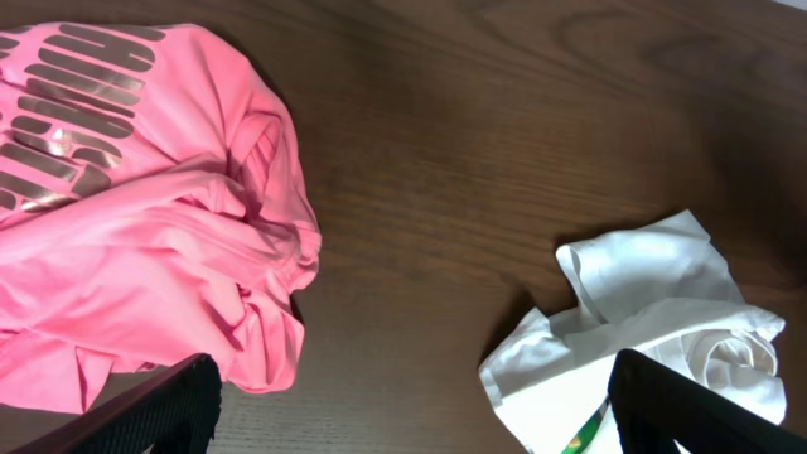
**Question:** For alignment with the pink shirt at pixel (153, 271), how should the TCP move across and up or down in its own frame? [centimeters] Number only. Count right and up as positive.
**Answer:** [-15.1, -5.9]

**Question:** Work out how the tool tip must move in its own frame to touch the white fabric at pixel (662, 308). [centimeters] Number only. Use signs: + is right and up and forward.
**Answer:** [+20.9, -13.3, +19.8]

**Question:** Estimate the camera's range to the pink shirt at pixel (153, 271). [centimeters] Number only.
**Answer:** 24.3

